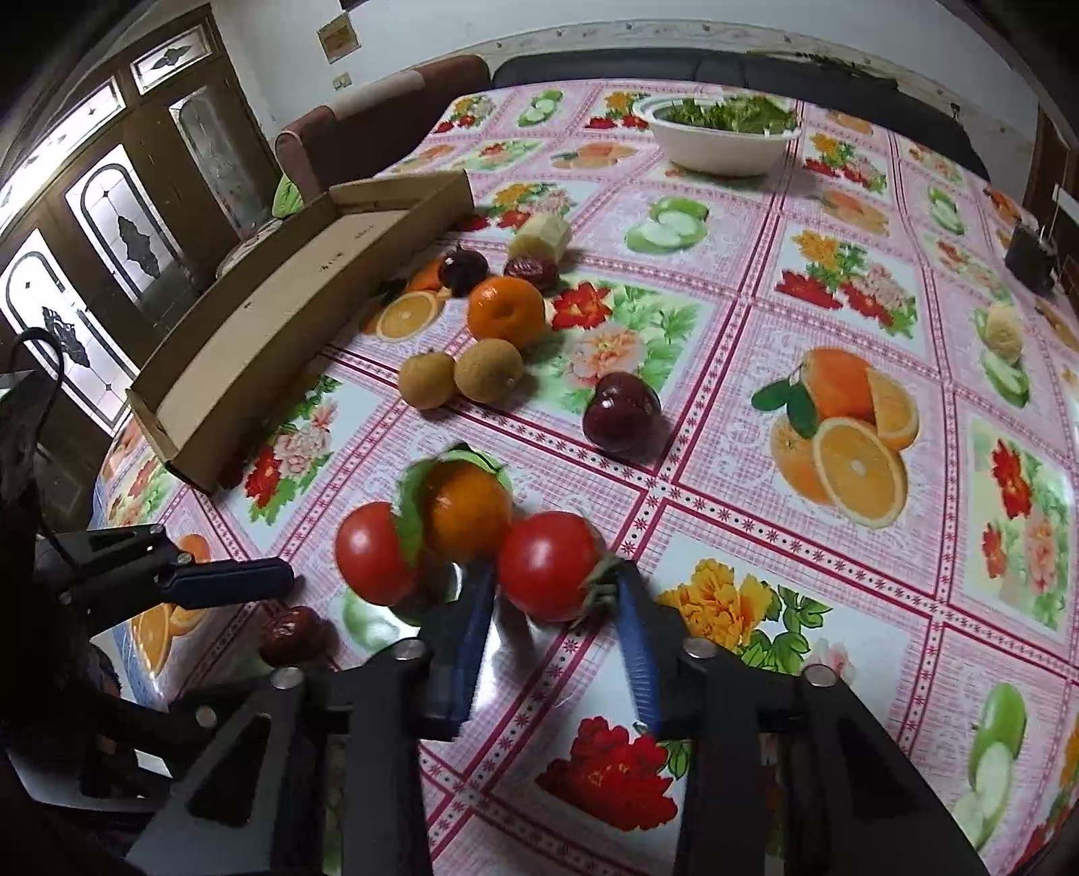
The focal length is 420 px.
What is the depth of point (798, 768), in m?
0.048
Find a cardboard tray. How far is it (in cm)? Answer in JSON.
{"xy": [237, 351], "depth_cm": 25.2}
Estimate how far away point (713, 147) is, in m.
0.232
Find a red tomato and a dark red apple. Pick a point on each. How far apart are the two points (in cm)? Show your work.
Red tomato: pixel (372, 567), depth ≈ 11.8 cm
Dark red apple: pixel (624, 412), depth ≈ 13.9 cm
Difference across the image ≈ 9.4 cm
Depth difference = 13.9 - 11.8 = 2.1 cm
Straight-line distance = sqrt(difference across the image^2 + depth difference^2) = sqrt(9.4^2 + 2.1^2) = 9.6 cm
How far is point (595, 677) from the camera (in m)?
0.113
